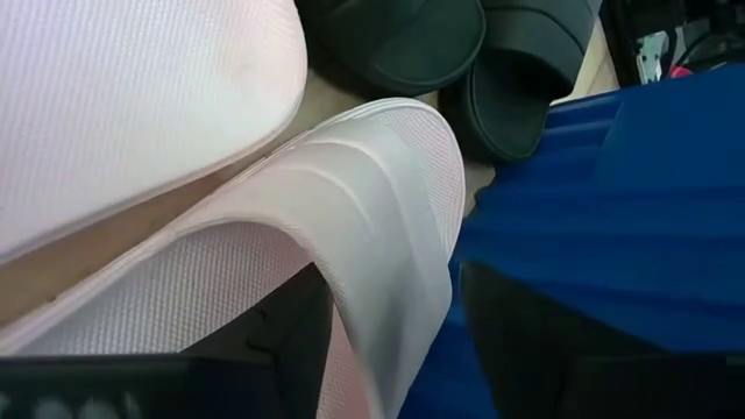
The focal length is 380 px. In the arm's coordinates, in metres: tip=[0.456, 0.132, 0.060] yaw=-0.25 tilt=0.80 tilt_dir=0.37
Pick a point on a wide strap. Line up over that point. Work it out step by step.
Wide strap: at (384, 221)
Going straight down, the gripper lands at: (384, 269)
Offset right in the image ≈ 0.005 m
Offset up in the image ≈ 0.015 m
Image right, in the arm's axes = (cos(yaw), sin(yaw)) = (cos(-0.25), sin(-0.25)) = (0.969, -0.247)
Image up, in the arm's axes = (-sin(yaw), cos(yaw)) = (0.247, 0.969)
Move = offset right * image right + offset up * image up = 0.005 * (0.969, -0.247) + 0.015 * (0.247, 0.969) = (0.009, 0.013) m
New position = tip + move = (0.456, 0.132) + (0.009, 0.013) = (0.465, 0.145) m
Distance to move = sqrt(0.009^2 + 0.013^2) = 0.016 m
Lined up before the move (within 0.02 m)? 0.016 < 0.02, so yes
